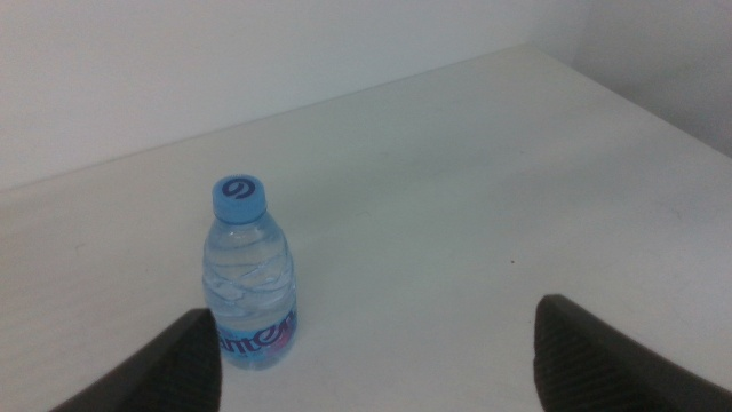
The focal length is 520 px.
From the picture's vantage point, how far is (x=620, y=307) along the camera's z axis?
1.515ft

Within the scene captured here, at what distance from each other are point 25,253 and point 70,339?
0.12 metres

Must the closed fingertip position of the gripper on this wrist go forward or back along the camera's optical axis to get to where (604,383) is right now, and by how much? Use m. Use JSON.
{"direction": "back", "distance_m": 0.031}

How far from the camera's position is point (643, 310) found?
18.06 inches

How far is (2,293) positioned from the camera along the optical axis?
458mm

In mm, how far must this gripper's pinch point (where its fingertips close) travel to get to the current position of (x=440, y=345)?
325

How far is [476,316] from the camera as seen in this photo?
45.1cm

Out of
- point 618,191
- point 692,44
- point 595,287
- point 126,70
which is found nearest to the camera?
point 595,287

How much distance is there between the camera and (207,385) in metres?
0.11

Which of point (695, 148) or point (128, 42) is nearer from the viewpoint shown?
point (128, 42)

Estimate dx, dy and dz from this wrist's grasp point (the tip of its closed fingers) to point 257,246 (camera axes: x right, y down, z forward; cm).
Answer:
(-7.7, -0.4, 21.4)

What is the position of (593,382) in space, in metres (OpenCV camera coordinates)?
(0.039, 0.031, 0.092)

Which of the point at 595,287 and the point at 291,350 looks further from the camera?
the point at 595,287

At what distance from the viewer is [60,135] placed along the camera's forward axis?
543 millimetres

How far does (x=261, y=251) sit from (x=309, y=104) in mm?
394

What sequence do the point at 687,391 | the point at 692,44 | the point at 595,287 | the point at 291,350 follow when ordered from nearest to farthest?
the point at 687,391
the point at 291,350
the point at 595,287
the point at 692,44

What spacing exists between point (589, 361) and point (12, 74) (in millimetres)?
561

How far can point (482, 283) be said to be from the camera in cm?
47.9

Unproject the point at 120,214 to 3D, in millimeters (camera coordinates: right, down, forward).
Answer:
(-258, 7, 534)

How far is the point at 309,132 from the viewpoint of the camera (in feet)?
2.12

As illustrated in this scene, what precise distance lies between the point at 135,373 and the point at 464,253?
439 millimetres

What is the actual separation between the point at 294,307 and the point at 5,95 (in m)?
0.35

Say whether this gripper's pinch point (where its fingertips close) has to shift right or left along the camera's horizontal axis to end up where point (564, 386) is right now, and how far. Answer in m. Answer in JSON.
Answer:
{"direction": "right", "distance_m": 0.034}

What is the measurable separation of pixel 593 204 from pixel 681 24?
424 mm

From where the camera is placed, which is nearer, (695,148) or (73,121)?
(73,121)

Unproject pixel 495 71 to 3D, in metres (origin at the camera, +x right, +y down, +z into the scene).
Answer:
(0.187, -0.206, 0.782)

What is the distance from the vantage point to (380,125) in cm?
66.4
